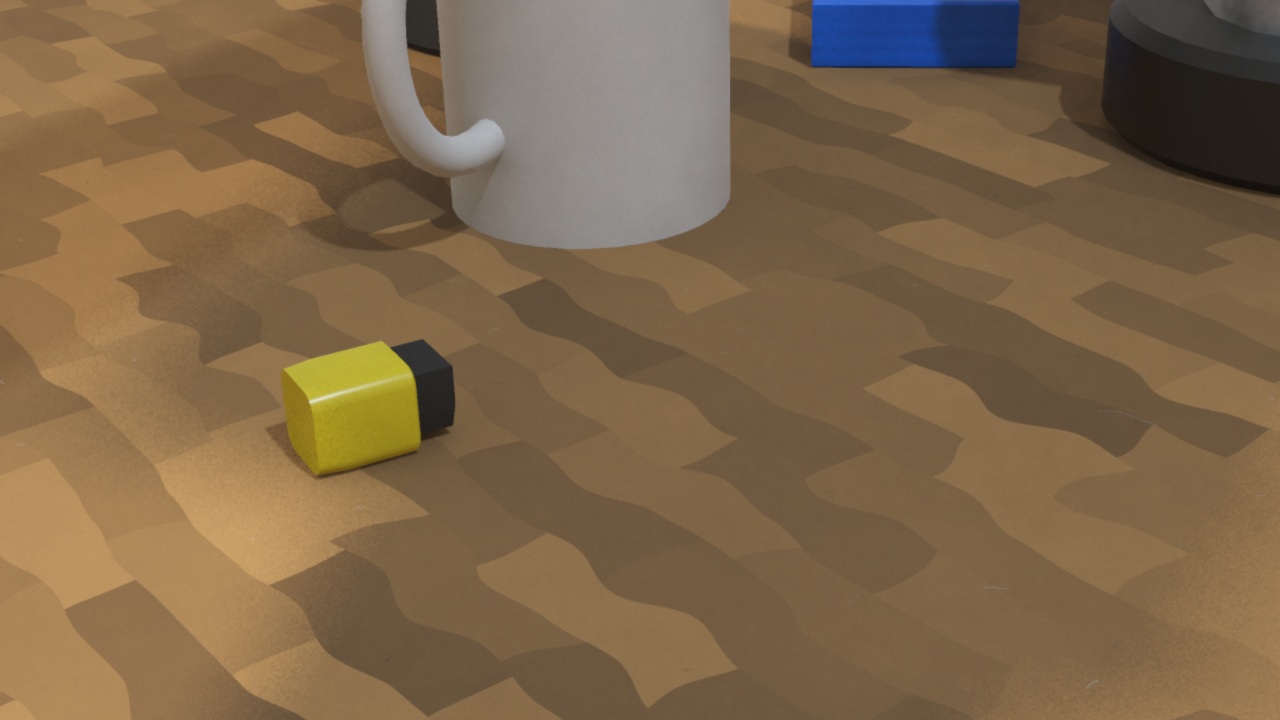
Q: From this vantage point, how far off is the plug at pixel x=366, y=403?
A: It's 36.0 centimeters away.
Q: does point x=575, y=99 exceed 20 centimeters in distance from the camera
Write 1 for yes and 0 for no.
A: 1
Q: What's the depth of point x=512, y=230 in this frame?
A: Depth: 46.7 centimeters.
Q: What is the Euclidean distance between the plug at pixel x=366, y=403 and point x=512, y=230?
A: Looks like 11.6 centimeters.
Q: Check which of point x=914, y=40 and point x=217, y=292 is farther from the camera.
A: Point x=914, y=40 is further away.
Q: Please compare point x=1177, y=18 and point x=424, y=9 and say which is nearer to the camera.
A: Point x=1177, y=18 is in front.
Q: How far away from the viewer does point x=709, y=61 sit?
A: Roughly 46.0 centimeters from the viewpoint.
